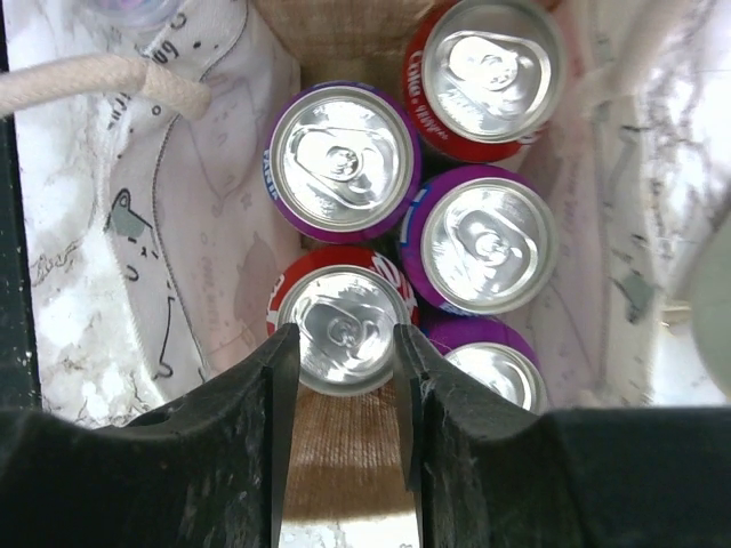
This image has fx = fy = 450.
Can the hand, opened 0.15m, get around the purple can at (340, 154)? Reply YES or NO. YES.
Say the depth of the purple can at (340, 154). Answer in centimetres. That's 17.1cm.
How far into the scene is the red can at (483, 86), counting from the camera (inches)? Maybe 6.6in.
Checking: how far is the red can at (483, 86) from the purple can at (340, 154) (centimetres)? Roughly 5.9cm in a straight line.
